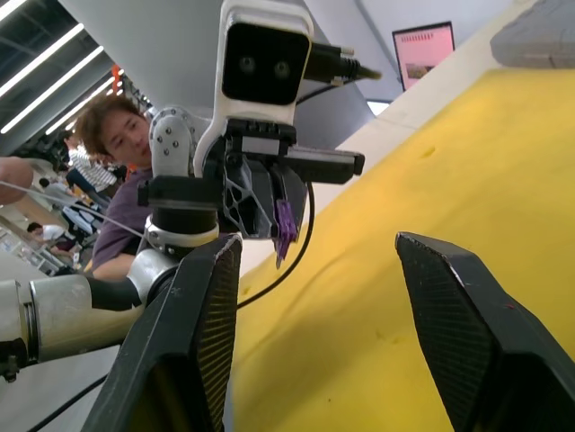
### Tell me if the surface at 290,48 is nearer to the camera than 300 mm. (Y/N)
Y

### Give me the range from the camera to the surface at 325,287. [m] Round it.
0.40

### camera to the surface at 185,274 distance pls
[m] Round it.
0.07

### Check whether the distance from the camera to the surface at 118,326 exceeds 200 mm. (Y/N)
Y

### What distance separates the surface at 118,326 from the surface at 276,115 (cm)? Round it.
23

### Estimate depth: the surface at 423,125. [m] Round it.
0.54

